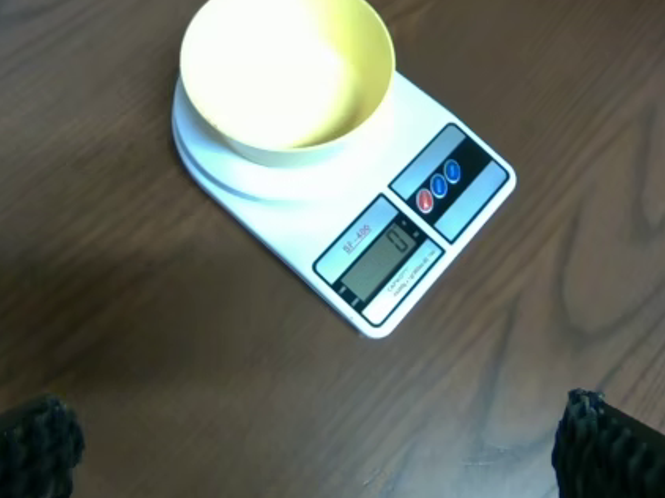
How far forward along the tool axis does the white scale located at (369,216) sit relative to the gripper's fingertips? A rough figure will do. 0.23 meters
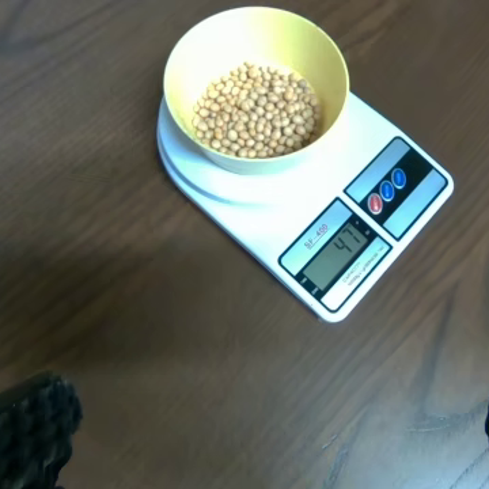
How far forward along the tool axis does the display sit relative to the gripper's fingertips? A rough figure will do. 0.21 meters
